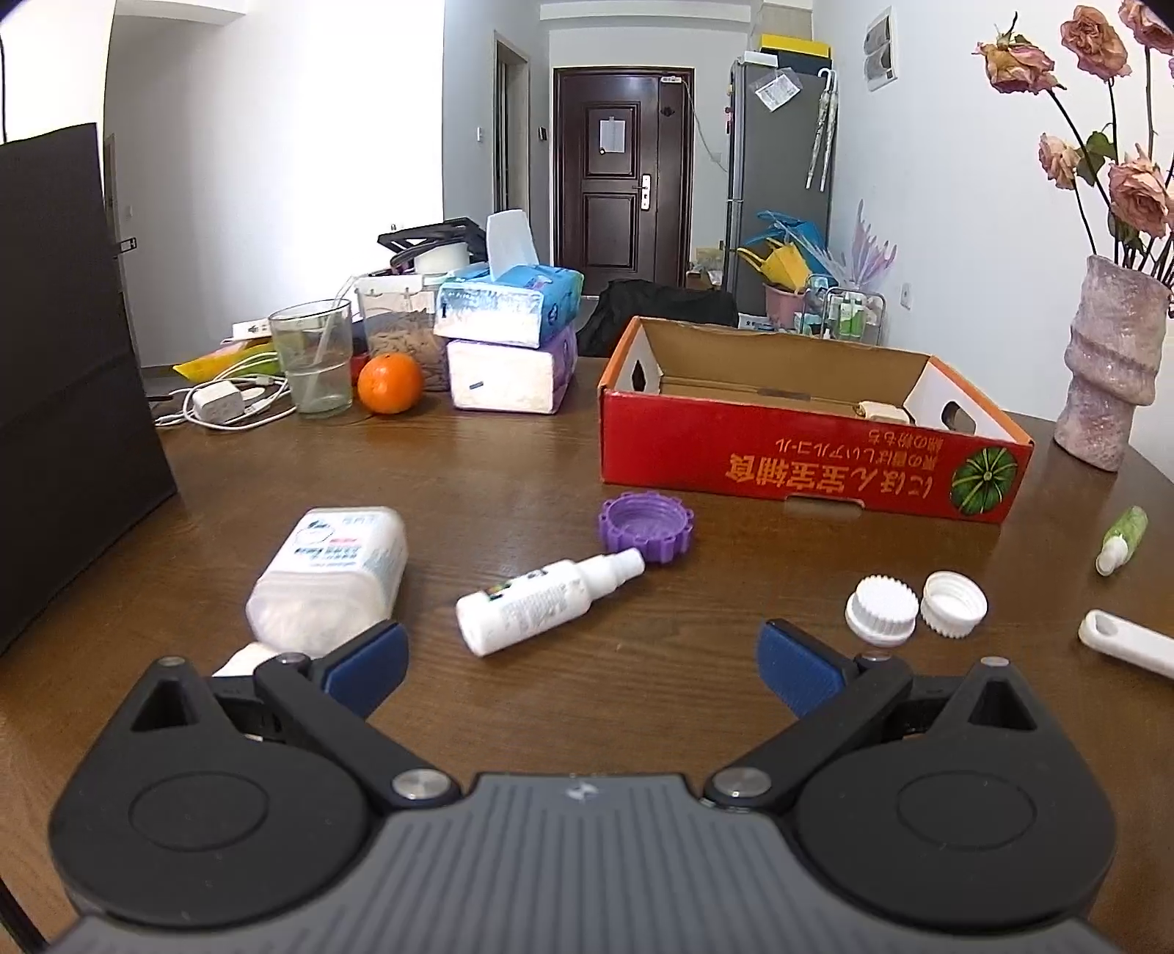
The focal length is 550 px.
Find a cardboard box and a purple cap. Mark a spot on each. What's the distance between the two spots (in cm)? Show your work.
Cardboard box: pixel (698, 405), depth ≈ 33.3 cm
Purple cap: pixel (650, 521), depth ≈ 30.9 cm
Offset in the image plane ≈ 7.8 cm
Depth offset = 33.3 - 30.9 = 2.4 cm
Total distance = √(offset in the image plane² + depth offset²) = √(7.8² + 2.4²) = 8.2 cm
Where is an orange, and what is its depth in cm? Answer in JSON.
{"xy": [389, 379], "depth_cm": 46.4}
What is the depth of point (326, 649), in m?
0.22
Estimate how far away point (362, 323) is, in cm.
53.0
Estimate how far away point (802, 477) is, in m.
0.34
